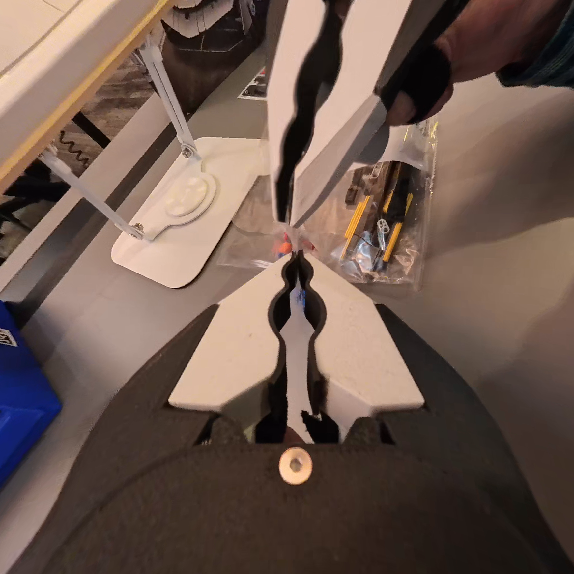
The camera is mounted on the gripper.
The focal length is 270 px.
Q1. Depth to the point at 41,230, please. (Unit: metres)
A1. About 0.478 metres from the camera.

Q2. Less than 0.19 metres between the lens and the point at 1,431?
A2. No.

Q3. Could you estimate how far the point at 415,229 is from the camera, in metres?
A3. Somewhere near 0.222 metres.

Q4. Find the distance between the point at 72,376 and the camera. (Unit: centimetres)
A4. It's about 30.1 centimetres away.

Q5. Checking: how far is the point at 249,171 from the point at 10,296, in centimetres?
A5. roughly 41.3 centimetres

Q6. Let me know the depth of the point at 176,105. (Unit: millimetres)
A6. About 307 millimetres from the camera.

